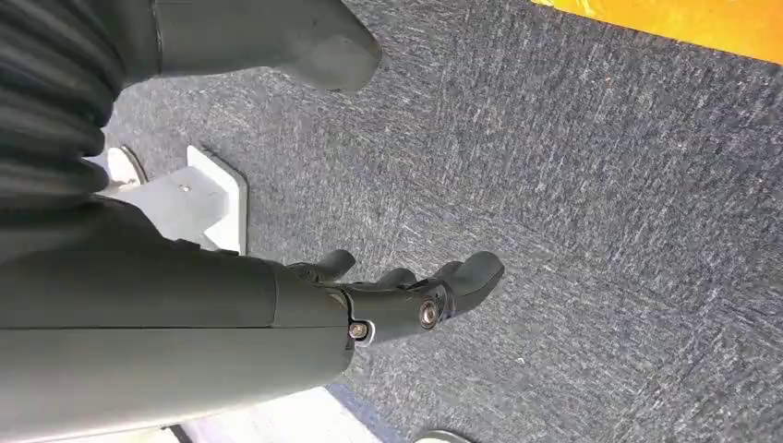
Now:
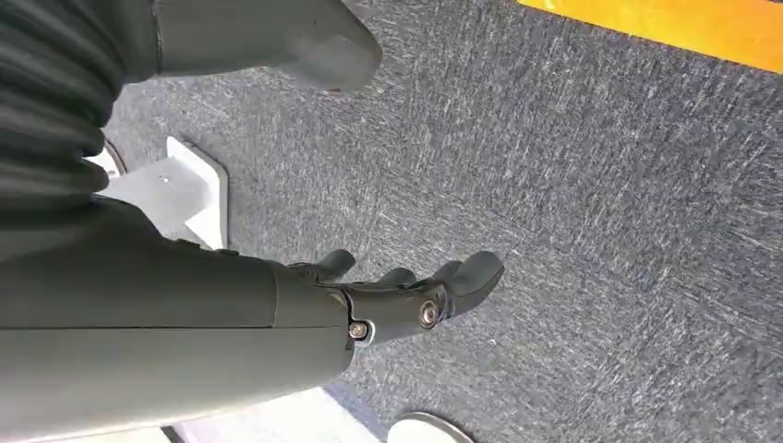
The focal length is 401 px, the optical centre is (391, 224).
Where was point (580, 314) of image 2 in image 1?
[617, 335]
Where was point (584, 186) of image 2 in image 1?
[623, 201]
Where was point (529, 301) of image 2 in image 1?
[561, 319]
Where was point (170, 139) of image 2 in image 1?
[190, 149]
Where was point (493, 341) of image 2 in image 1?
[521, 360]
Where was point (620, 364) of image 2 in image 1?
[661, 389]
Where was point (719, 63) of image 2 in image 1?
[780, 70]
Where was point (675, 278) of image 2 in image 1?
[725, 299]
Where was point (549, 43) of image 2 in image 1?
[588, 51]
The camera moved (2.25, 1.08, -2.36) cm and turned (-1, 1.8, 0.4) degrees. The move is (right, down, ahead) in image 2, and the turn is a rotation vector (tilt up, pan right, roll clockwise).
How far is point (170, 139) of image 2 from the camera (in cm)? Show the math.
Match in image 1: (190, 149)
Lens distortion: small
Without the rotation = (190, 149) rotated by (1, -1.8, -0.4) degrees = (173, 142)
Disparity in x = 173 − 170 = 3 px, too small to triangulate
Depth ≈ 126.3 cm
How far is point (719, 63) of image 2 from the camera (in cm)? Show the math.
Match in image 1: (780, 70)
Lens distortion: small
Without the rotation = (780, 70) rotated by (1, -1.8, -0.4) degrees = (758, 64)
Disparity in x = 758 − 719 = 39 px
Pixels from centre = 758 − 391 = 367 px
Depth = (focal length × move right − pixels from centre × move ahead) / disparity = (401 × 2.25 − 367 × (-2.36)) / 39 = (902.25 − (-866.12)) / 39 = 1768.37 / 39 = 45.3 cm
